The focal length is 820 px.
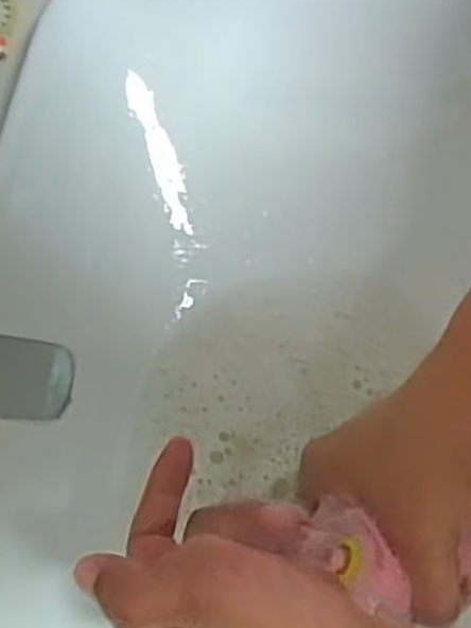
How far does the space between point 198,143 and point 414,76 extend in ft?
0.49

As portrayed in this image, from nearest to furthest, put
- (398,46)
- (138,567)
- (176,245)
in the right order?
(138,567), (398,46), (176,245)

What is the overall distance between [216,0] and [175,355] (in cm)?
23.0

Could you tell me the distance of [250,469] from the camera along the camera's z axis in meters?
0.51

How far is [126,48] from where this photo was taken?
52.4 cm

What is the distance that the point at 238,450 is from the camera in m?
0.51

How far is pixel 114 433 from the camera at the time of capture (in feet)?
1.68

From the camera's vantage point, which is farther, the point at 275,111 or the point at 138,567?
the point at 275,111

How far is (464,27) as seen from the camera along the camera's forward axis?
48.6 cm

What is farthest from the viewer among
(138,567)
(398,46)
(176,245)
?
(176,245)

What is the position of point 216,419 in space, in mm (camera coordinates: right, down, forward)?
(-11, 64, 521)

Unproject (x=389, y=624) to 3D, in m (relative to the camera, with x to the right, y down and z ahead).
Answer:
(0.059, 0.116, 0.328)

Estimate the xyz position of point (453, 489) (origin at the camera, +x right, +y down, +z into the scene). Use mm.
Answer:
(84, 67, 327)

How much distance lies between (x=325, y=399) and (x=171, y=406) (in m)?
0.10

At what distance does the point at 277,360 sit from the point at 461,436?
0.21m

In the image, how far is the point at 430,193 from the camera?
53.4cm

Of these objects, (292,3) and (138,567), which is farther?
(292,3)

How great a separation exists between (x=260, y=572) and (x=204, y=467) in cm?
19.4

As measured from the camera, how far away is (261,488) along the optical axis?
50.2cm

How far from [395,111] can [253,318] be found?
0.16 m

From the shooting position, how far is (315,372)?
52.5cm

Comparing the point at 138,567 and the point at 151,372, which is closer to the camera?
the point at 138,567

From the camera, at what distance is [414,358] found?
0.53m
